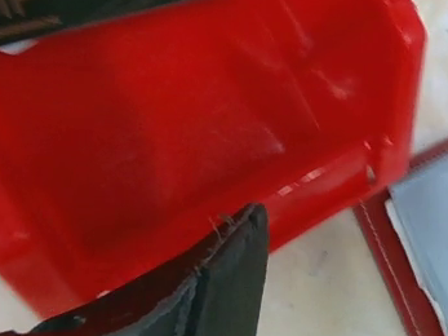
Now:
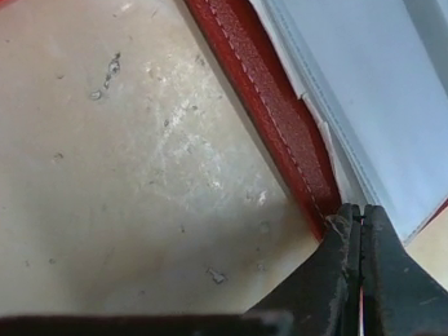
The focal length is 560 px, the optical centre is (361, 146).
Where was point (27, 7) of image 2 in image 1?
hidden
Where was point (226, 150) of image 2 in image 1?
[375, 309]
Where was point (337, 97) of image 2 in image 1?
[445, 281]
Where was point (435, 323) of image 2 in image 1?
on the gripper
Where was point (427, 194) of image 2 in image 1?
out of view
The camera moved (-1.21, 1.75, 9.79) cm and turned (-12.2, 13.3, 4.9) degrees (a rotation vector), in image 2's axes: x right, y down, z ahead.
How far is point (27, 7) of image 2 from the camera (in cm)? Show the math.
Match in image 1: hidden, so can't triangulate
Estimated depth ≈ 10.9 cm
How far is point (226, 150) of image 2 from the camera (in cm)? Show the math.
Match in image 1: (375, 309)
Lens distortion: small
With the camera's turn undone = (375, 309) rotated by (12.2, -13.3, -4.9) degrees = (254, 191)
Parallax in y = 191 - 150 = 41 px
Pixels from centre = 191 - 146 = 45 px
Depth = (focal length · move down - pixels from centre · move ahead) / parallax = (560 · 1.75 - 45 · 9.79) / 41 = (980 - 440.55) / 41 = 539.45 / 41 = 13.2 cm
